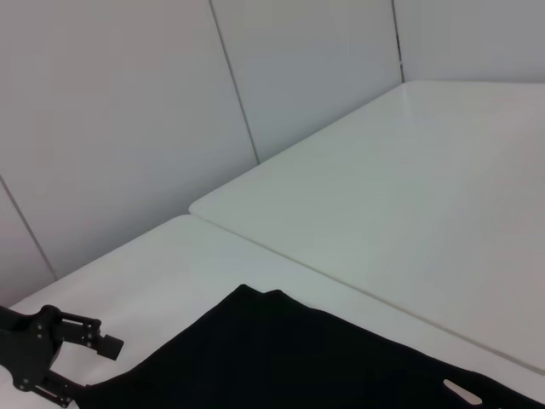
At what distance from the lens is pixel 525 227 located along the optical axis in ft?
1.89

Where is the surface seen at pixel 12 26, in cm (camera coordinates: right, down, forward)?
(-36.1, -24.3, 70.8)

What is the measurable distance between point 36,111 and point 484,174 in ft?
2.10

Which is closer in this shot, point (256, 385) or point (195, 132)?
point (256, 385)

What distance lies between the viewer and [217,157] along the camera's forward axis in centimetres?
94.7

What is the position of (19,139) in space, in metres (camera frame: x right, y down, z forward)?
(-0.375, -0.097, 0.757)

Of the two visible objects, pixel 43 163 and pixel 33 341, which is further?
pixel 43 163

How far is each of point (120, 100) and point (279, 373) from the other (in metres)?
0.53

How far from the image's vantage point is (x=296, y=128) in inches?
40.50

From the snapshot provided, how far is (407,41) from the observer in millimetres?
1078

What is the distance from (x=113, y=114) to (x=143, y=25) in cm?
14.4

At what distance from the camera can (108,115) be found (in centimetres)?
81.6

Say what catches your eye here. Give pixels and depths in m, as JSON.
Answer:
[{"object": "shirt", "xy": [299, 361], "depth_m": 0.482}]

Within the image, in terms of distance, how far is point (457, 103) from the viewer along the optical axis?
0.96 metres

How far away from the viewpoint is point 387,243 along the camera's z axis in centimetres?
62.2

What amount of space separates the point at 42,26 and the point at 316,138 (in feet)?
1.66

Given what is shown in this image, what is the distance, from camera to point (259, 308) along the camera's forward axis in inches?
22.45

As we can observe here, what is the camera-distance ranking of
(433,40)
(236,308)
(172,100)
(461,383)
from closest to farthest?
(461,383)
(236,308)
(172,100)
(433,40)
